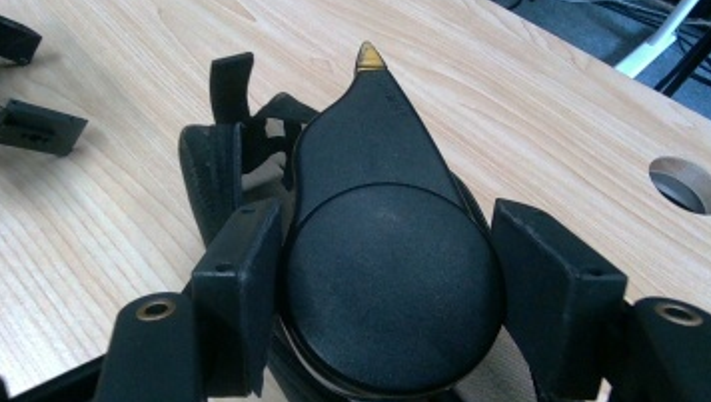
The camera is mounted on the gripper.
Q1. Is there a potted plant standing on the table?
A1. No, there isn't a potted plant in view.

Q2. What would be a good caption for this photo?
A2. A gripper's view of a black object with a rounded body and a yellowish pointed tip, over a pale wood-grain tabletop.

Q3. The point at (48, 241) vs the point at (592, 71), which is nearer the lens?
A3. The point at (48, 241)

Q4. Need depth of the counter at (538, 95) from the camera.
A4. 0.336 meters

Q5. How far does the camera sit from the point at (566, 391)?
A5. 0.075 meters

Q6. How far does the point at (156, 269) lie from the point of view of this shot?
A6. 0.213 meters

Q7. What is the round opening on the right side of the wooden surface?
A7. It looks like a cable hole cut into the desk.

